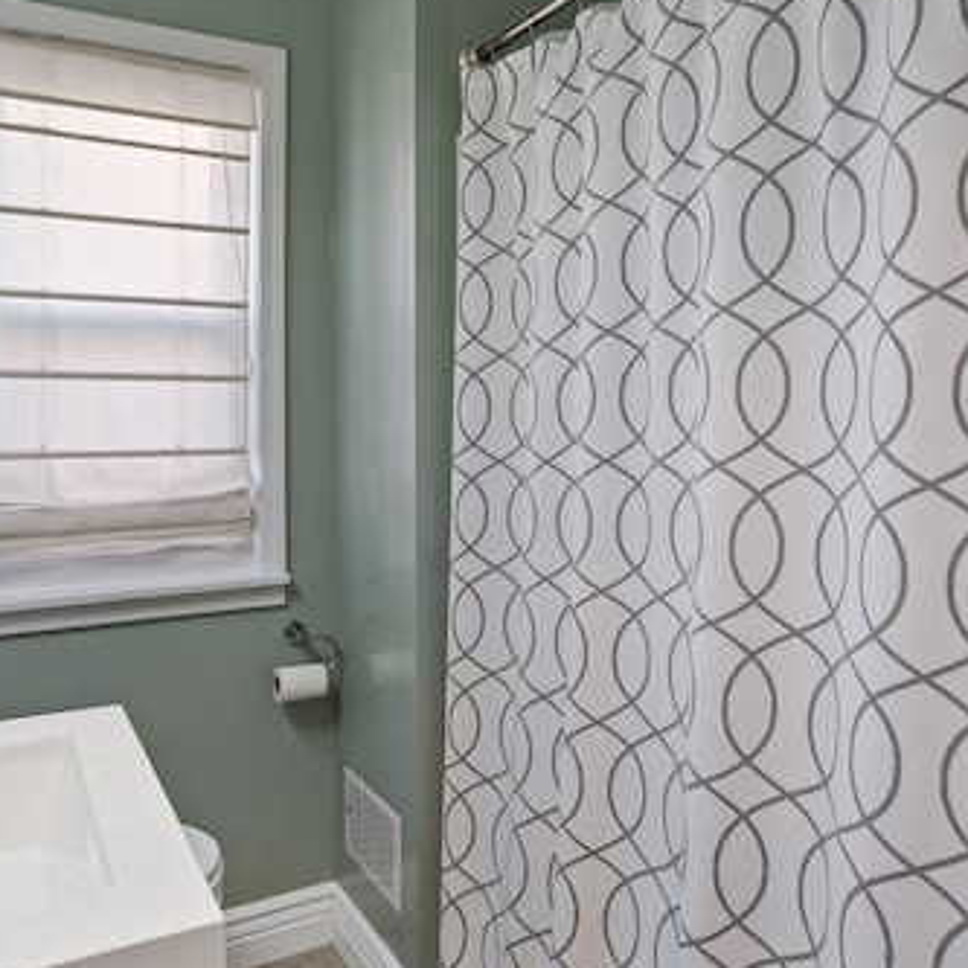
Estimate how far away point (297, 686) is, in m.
2.109
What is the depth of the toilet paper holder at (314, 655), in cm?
220.3
